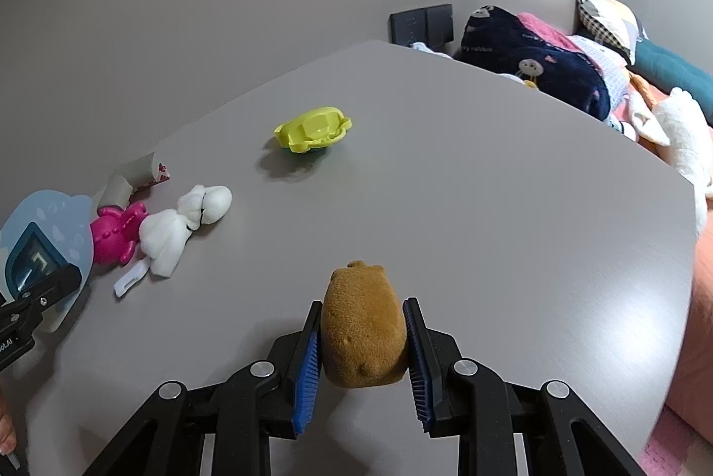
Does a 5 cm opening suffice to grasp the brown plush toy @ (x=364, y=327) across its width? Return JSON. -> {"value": true}
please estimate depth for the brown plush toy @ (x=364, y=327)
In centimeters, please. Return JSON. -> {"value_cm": 9.2}
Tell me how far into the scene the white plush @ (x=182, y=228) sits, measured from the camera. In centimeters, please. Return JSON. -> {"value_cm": 18.1}
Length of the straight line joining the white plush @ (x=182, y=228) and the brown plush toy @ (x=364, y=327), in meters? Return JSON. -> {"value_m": 0.153}
